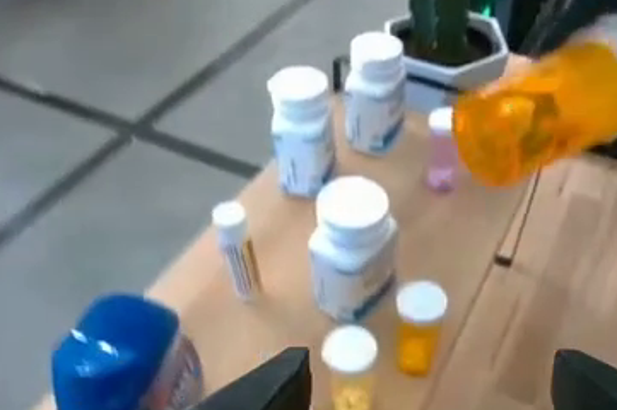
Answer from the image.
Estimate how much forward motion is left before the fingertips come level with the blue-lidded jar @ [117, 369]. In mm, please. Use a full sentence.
The forward distance from the fingertips along the tool axis to the blue-lidded jar @ [117, 369] is 104 mm.
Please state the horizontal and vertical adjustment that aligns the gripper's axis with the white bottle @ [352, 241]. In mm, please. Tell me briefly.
You'd move 32 mm left and 25 mm down.
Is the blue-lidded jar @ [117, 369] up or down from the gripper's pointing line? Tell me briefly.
Go down.
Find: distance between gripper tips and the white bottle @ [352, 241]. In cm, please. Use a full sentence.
From the end effector fingertips to the white bottle @ [352, 241] it is 18.9 cm.
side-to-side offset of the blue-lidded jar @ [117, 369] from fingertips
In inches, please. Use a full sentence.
For the fingers to line up with the blue-lidded jar @ [117, 369], the hand should shift 4.9 in left.
